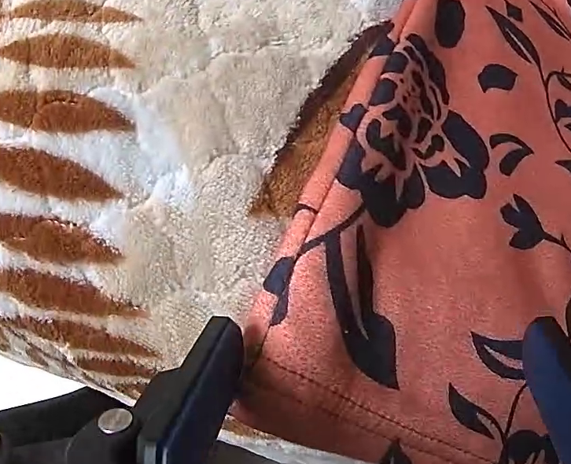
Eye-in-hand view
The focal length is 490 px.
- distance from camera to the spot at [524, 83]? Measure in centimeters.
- 17.5 centimeters, roughly.
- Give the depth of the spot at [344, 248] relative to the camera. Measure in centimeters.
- Approximately 13.3 centimeters.
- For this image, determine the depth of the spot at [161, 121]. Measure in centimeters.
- Close to 13.8 centimeters.
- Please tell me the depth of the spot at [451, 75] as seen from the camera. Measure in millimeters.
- Roughly 162 millimeters from the viewpoint.
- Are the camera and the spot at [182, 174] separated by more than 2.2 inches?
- yes
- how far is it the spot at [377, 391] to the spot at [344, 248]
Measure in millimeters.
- Roughly 43 millimeters.
